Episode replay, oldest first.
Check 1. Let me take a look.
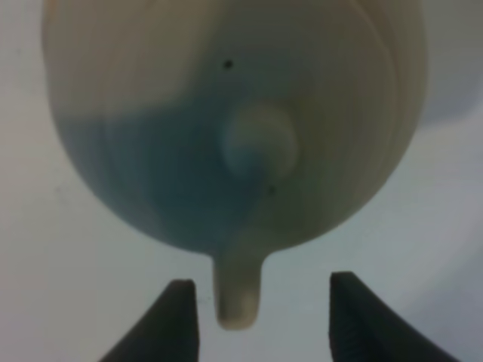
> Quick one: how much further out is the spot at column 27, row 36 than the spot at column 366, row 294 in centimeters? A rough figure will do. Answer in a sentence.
That's about 5 cm.
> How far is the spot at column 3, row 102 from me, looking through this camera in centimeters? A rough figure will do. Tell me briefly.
Looks like 16 cm.
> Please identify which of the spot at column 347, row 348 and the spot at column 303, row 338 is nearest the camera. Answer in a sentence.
The spot at column 347, row 348 is nearer the lens.
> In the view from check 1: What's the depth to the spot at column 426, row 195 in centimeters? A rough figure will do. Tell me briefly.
Around 19 cm.
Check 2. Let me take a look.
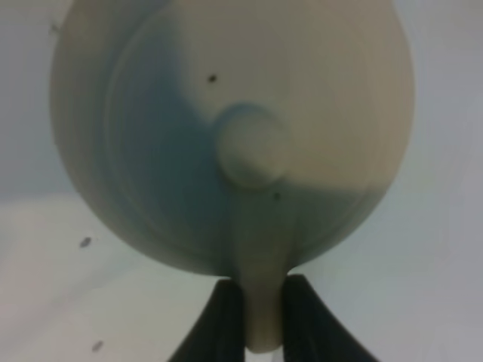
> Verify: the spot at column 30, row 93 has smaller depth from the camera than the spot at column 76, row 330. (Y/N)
Y
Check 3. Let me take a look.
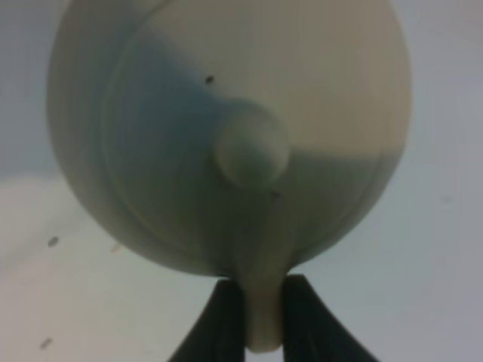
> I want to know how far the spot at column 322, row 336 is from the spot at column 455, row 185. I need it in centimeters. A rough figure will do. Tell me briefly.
Approximately 25 cm.
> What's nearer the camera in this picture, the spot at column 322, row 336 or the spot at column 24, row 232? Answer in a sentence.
The spot at column 322, row 336 sits closer.
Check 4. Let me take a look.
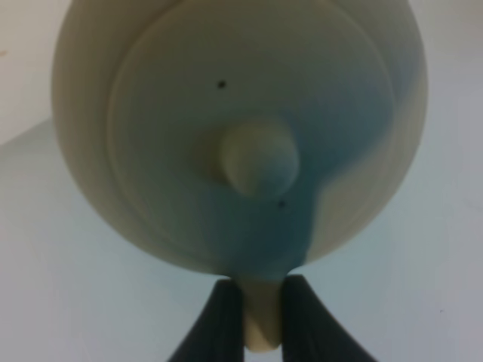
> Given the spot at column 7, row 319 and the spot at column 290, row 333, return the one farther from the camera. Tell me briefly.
Farther: the spot at column 7, row 319
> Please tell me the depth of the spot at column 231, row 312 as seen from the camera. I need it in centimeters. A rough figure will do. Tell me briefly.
10 cm, roughly.
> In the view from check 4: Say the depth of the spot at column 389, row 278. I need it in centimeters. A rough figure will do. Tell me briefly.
Depth: 40 cm.
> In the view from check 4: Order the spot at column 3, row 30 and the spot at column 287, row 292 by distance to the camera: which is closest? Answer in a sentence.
It looks like the spot at column 287, row 292 is nearer.
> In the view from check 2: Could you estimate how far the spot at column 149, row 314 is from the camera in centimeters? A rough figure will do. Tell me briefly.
Roughly 31 cm from the viewpoint.
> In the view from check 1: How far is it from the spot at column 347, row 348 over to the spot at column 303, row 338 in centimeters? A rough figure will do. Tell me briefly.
Around 13 cm, point to point.
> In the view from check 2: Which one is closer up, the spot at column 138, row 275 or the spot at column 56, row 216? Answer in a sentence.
It's the spot at column 56, row 216.
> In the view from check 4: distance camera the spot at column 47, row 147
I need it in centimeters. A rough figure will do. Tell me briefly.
Estimated at 48 cm.
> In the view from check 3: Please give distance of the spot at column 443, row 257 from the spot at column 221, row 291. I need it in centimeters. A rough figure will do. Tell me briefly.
Approximately 28 cm.
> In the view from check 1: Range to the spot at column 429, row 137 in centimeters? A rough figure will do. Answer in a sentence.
It's roughly 18 cm from the lens.
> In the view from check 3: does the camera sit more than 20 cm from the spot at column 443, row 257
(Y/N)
Y
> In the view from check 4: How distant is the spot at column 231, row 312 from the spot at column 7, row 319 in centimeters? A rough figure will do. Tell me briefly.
Roughly 47 cm.
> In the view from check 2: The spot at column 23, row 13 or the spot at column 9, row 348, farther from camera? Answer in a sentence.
The spot at column 9, row 348, it's more distant.
